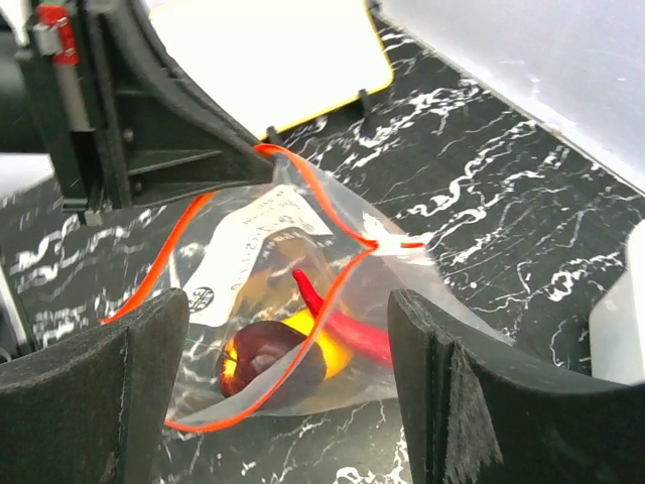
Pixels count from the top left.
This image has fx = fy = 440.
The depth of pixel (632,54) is 50.7 cm.
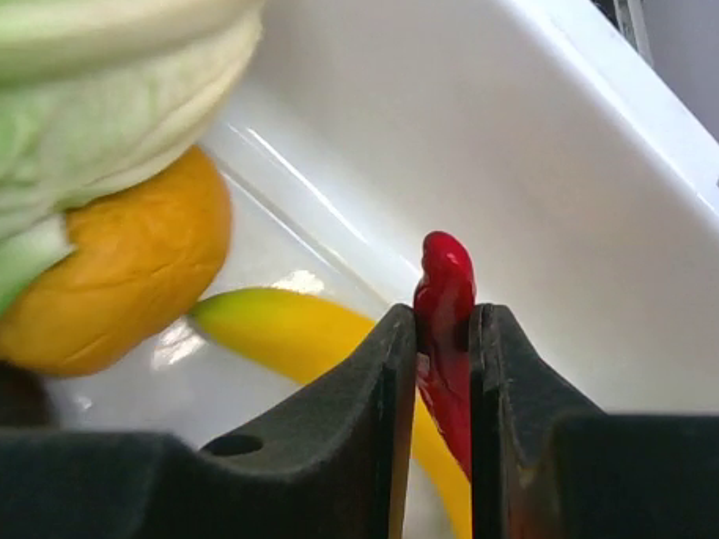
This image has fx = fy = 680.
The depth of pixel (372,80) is 23.1 cm.
